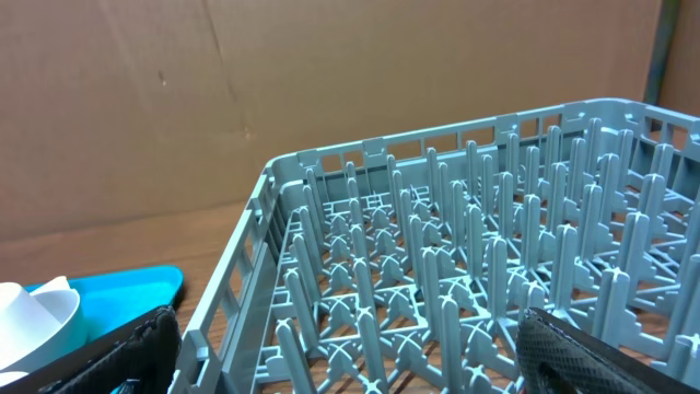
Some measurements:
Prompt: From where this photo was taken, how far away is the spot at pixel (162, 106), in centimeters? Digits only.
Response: 56.7

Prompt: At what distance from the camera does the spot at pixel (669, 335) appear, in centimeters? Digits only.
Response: 24.7

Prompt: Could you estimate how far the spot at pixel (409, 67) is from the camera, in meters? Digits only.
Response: 0.547

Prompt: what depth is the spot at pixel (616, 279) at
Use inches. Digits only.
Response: 9.0

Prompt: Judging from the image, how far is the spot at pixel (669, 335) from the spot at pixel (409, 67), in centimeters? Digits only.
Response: 44.1

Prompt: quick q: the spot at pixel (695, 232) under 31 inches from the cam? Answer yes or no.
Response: yes

